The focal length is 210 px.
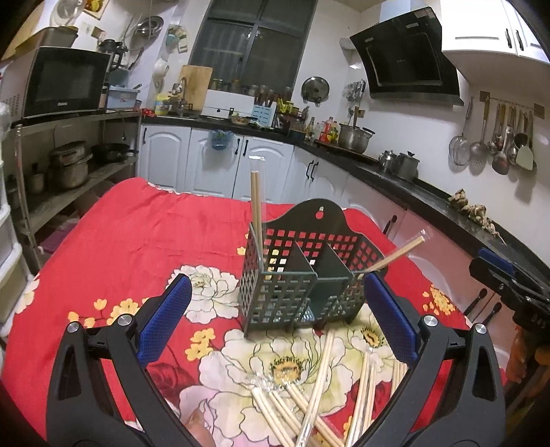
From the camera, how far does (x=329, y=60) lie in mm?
1773

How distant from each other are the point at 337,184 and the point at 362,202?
0.773 feet

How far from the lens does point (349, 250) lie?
31.0cm

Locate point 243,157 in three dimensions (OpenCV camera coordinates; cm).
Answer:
(-24.2, -47.8, 159.0)

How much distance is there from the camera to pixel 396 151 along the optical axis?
1257 mm

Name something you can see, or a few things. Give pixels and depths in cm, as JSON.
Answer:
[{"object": "red floral cloth", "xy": [138, 234], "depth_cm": 33.5}, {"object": "utensil caddy", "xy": [306, 272], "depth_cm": 21.1}]

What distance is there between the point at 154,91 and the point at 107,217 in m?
1.844

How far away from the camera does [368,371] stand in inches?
7.97

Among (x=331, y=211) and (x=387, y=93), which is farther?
(x=387, y=93)

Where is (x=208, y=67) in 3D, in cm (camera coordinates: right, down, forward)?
(-64.6, -148.1, 161.9)

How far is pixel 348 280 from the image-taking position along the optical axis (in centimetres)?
23.2

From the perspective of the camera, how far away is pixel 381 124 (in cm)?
141.5

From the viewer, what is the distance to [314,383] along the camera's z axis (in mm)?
182

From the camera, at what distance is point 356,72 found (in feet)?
5.612

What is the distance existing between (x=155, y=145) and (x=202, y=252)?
1448 millimetres

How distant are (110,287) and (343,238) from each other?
34.3 centimetres

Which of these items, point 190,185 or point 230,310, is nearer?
point 230,310

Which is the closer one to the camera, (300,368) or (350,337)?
(300,368)
